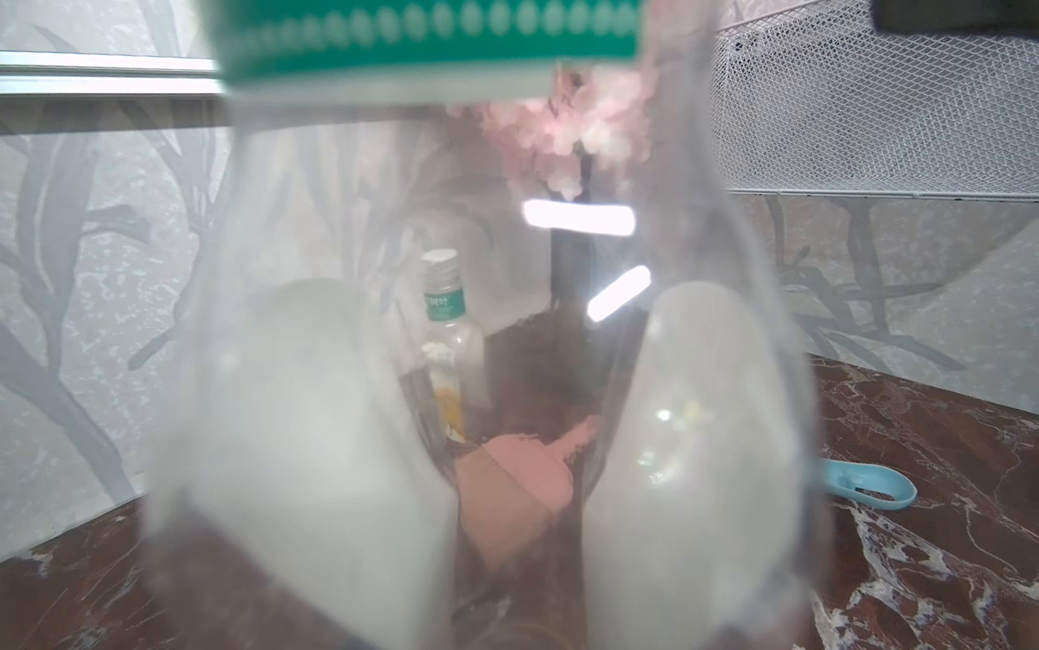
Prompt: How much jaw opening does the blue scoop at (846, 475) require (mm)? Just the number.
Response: 33

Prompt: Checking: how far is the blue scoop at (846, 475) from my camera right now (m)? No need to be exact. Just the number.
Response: 0.30

